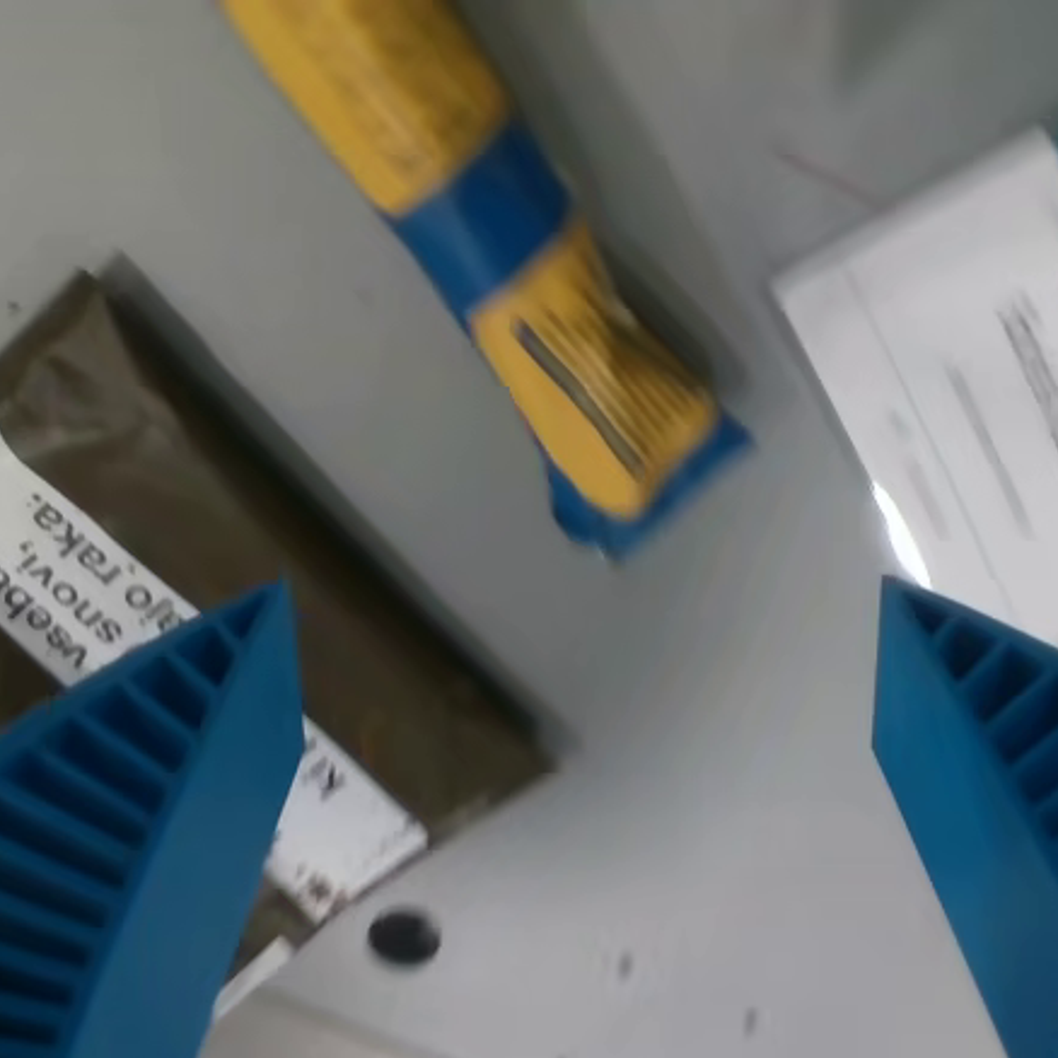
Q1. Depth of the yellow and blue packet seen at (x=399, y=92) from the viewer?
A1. 24.9 cm

